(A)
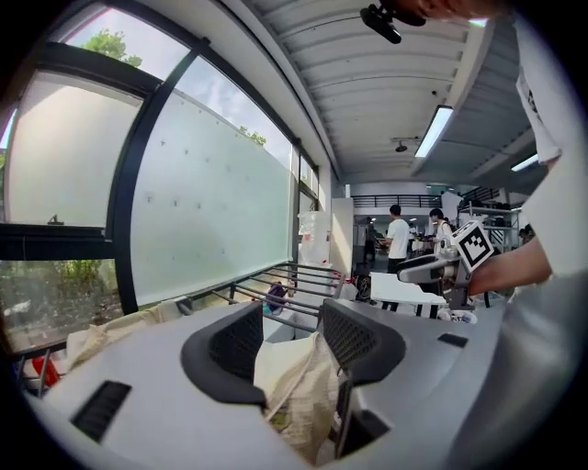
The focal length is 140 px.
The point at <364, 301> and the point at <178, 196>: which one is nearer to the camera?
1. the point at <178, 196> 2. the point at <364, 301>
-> 1. the point at <178, 196>
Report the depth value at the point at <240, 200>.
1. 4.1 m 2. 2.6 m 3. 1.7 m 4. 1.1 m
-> 4. 1.1 m
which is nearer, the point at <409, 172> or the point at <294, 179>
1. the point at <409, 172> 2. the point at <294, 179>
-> 2. the point at <294, 179>
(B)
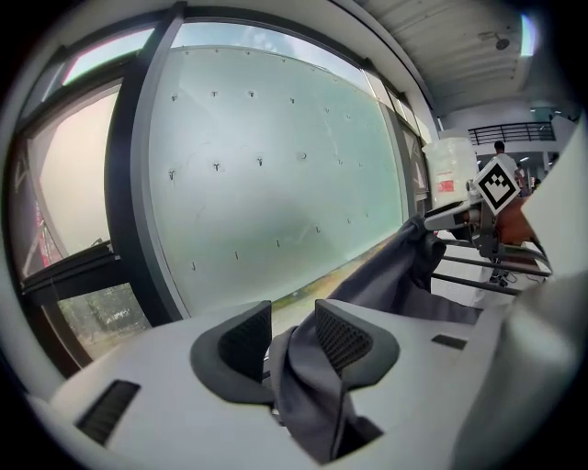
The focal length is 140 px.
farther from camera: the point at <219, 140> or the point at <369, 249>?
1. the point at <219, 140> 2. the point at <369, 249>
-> 2. the point at <369, 249>
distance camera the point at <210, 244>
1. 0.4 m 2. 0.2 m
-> 1. 0.4 m
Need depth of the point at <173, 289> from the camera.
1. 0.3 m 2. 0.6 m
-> 1. 0.3 m
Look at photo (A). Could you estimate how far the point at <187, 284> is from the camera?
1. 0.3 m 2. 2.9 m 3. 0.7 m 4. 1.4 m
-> 3. 0.7 m
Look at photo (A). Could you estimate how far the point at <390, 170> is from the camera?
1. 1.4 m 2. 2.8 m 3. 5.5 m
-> 2. 2.8 m
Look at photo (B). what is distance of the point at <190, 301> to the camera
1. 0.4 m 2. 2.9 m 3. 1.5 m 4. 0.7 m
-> 1. 0.4 m
